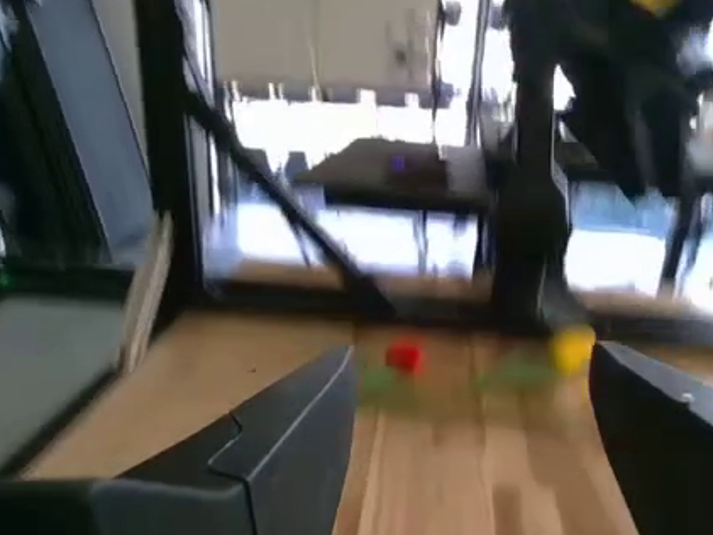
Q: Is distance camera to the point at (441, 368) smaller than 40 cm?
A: Nope
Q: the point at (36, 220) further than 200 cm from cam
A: Yep
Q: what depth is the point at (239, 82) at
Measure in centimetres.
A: Roughly 307.5 cm.
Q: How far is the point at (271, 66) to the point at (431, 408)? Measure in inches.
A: I get 112.0 in.
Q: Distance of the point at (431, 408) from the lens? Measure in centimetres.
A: 46.7 cm or so.
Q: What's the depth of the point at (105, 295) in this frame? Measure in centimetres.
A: Around 63.4 cm.
